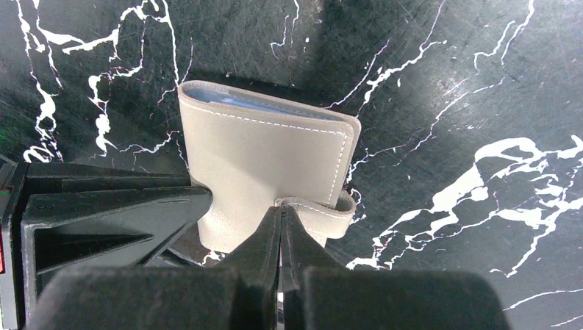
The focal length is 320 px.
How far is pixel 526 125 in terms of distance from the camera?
117 mm

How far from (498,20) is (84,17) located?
15.7cm

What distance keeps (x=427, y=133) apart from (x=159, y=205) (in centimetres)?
12.3

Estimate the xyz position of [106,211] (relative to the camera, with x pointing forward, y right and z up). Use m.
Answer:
(0.131, -0.077, -0.019)

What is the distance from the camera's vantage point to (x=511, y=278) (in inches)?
6.76

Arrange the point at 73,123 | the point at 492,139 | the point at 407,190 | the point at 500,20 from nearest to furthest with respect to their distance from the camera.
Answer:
the point at 500,20, the point at 492,139, the point at 407,190, the point at 73,123

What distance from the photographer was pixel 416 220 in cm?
16.2

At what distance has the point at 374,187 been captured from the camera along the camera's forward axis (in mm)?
154

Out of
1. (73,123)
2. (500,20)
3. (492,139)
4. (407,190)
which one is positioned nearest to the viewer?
(500,20)

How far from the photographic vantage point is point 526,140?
12.1 centimetres

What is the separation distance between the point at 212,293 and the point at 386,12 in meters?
0.104

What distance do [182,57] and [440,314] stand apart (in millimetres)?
134

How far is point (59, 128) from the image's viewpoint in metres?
0.185

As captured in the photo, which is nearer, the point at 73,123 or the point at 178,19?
the point at 178,19

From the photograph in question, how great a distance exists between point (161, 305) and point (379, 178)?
0.430 ft

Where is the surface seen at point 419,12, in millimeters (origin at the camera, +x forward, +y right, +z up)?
(103, 41, 49)

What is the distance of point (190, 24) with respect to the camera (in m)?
0.124

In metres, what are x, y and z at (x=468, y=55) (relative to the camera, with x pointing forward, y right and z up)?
(0.108, 0.059, 0.037)

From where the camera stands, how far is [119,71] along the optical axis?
0.147 m

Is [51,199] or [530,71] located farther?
[51,199]

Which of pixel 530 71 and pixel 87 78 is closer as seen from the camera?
pixel 530 71

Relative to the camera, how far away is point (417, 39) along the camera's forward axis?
0.108 meters

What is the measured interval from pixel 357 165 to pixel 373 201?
2.5cm
